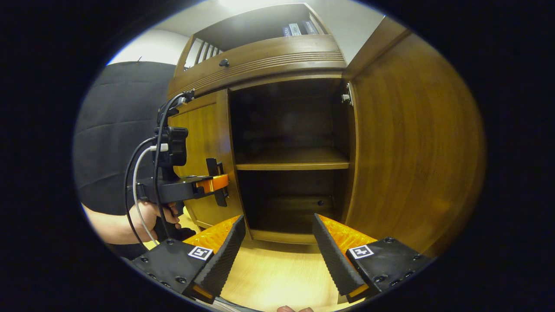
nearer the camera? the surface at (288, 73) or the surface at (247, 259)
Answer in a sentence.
The surface at (288, 73) sits closer.
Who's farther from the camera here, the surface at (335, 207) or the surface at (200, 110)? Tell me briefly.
Probably the surface at (335, 207).
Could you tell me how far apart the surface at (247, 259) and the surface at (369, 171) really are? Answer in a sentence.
That's roughly 19.9 inches.
